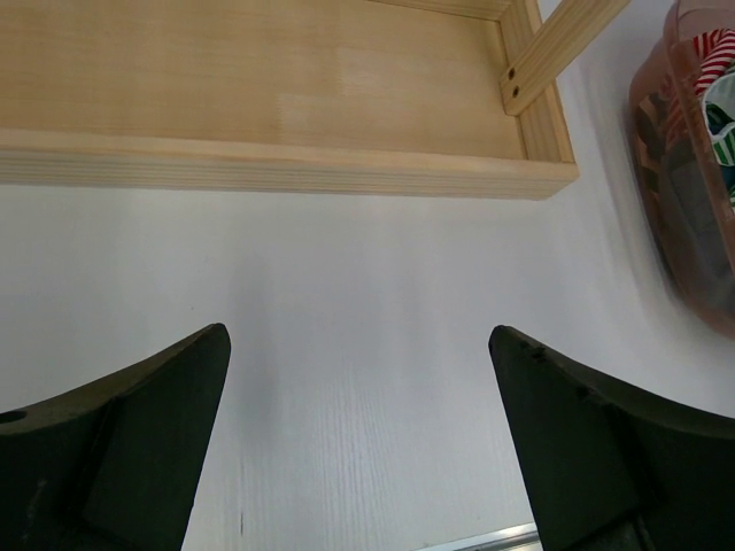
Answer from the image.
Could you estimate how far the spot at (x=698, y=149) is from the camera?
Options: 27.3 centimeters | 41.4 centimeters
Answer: 41.4 centimeters
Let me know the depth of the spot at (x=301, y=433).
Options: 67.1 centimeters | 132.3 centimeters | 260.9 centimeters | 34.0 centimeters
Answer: 34.0 centimeters
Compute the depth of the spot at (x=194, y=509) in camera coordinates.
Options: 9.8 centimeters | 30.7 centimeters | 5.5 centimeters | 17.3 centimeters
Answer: 30.7 centimeters
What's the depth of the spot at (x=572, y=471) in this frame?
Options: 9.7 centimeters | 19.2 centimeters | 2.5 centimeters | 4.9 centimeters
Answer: 9.7 centimeters
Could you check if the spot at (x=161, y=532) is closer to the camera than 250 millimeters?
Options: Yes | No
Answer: Yes
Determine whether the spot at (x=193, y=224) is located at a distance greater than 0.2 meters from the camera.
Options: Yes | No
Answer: Yes
